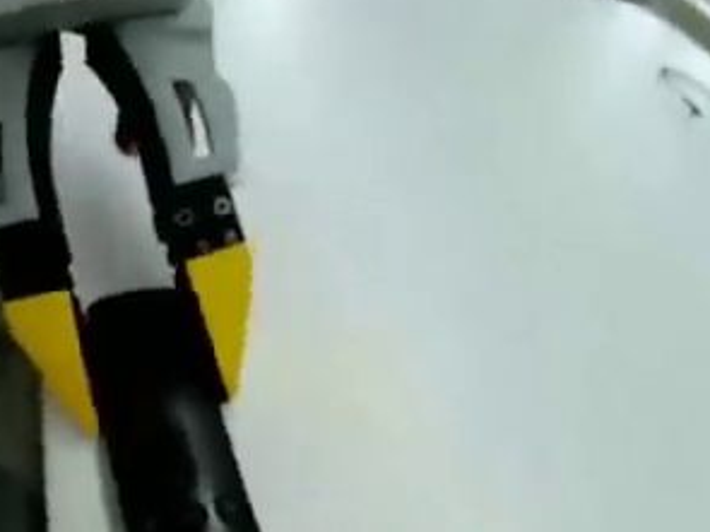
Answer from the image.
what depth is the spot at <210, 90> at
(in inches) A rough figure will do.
6 inches
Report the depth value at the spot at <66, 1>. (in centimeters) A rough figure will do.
11 centimeters
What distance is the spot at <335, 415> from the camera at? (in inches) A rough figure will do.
7 inches
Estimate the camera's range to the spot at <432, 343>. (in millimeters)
193 millimeters
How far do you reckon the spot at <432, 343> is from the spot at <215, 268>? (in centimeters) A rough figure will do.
9 centimeters
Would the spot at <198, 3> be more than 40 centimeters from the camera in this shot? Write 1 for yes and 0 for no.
0
